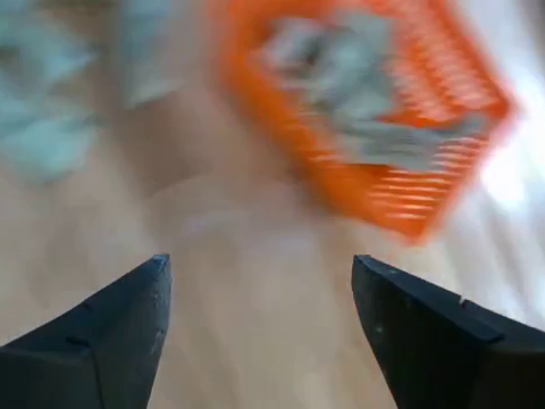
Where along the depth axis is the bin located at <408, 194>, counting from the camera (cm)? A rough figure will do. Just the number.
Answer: 21
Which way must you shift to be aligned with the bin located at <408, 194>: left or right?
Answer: right
